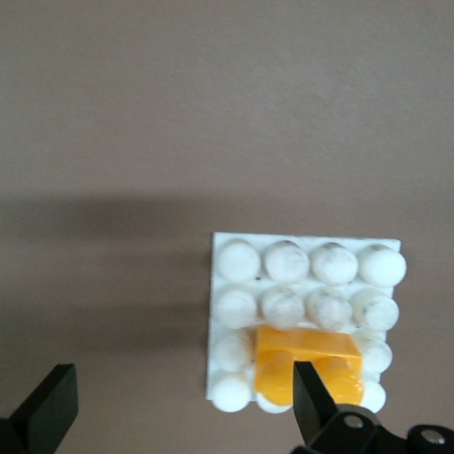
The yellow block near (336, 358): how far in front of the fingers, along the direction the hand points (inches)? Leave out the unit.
2.3
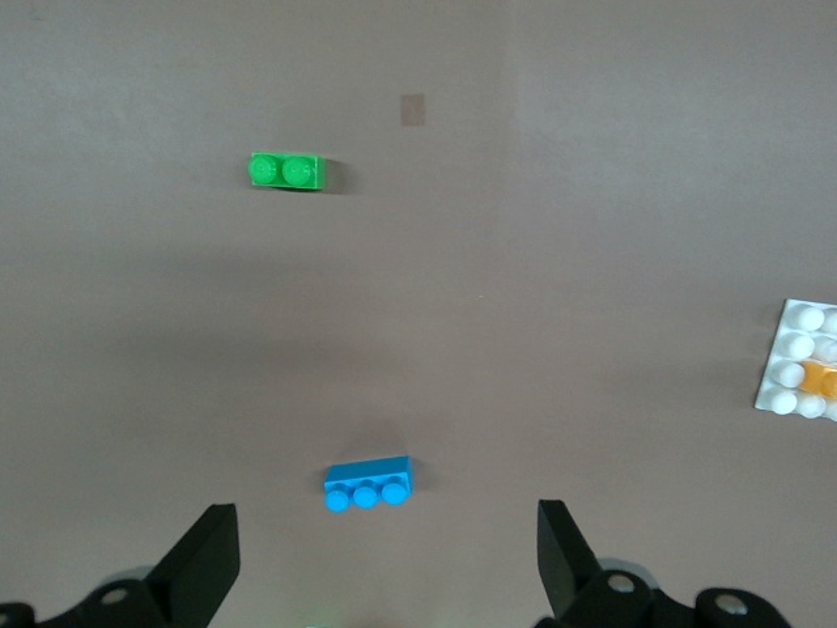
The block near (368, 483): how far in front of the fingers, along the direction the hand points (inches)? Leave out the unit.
15.2
